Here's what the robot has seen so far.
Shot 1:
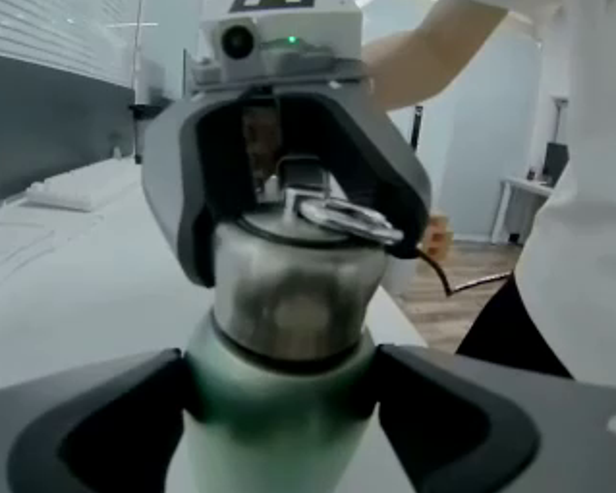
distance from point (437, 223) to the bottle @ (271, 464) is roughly 241.3 cm
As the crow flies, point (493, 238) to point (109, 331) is 348.3 cm.
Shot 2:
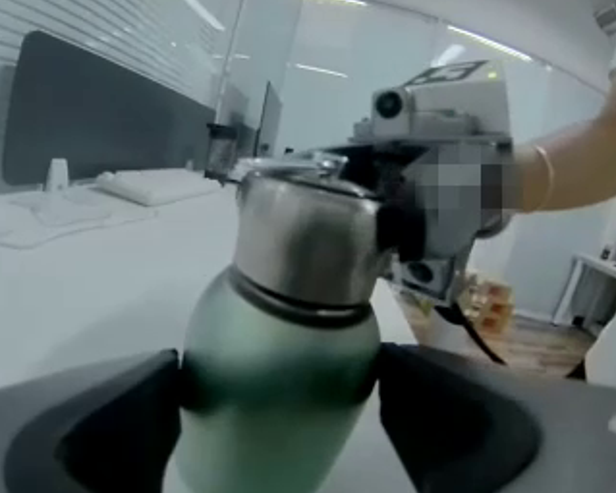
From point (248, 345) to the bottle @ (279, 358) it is 1.0 cm.
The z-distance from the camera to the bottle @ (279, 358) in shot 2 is 8.5 cm.
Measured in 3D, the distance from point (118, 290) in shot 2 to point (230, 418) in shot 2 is 18.7 cm.
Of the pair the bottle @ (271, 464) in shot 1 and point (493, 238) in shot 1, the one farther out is point (493, 238) in shot 1.
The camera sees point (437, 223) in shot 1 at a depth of 225.5 cm.
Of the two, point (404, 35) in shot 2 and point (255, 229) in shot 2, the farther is point (404, 35) in shot 2.
